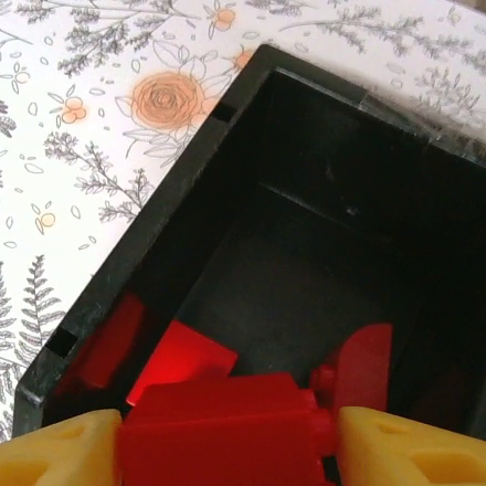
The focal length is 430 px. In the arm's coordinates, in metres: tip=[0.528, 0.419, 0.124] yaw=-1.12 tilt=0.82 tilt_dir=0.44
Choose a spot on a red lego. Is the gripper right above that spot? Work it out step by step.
Red lego: pixel (220, 453)
Where the gripper would land: (230, 429)
Error right in the image ~ -0.002 m
Error up in the image ~ -0.005 m
Image right, in the arm's axes = (cos(yaw), sin(yaw)) = (cos(-1.12), sin(-1.12)) = (0.436, -0.900)
Image up, in the arm's axes = (-sin(yaw), cos(yaw)) = (0.900, 0.436)
Move = error right * image right + error up * image up = -0.002 * (0.436, -0.900) + (-0.005) * (0.900, 0.436) = (-0.005, 0.000) m
Goal = tip + move = (0.528, 0.419) + (-0.005, 0.000) = (0.523, 0.419) m
Distance to move = sqrt((-0.005)**2 + 0.000**2) = 0.005 m
Lined up (within 0.02 m)? 0.005 < 0.02, so yes
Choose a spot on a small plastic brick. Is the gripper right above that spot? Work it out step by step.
Small plastic brick: pixel (186, 356)
Where the gripper would land: (230, 429)
Error right in the image ~ -0.016 m
Error up in the image ~ 0.029 m
Image right, in the arm's axes = (cos(yaw), sin(yaw)) = (cos(-1.12), sin(-1.12)) = (0.436, -0.900)
Image up, in the arm's axes = (-sin(yaw), cos(yaw)) = (0.900, 0.436)
Move = error right * image right + error up * image up = -0.016 * (0.436, -0.900) + 0.029 * (0.900, 0.436) = (0.019, 0.027) m
Goal = tip + move = (0.528, 0.419) + (0.019, 0.027) = (0.547, 0.446) m
Distance to move = sqrt(0.019**2 + 0.027**2) = 0.033 m
Lined up (within 0.02 m)? 0.033 >= 0.02, so no
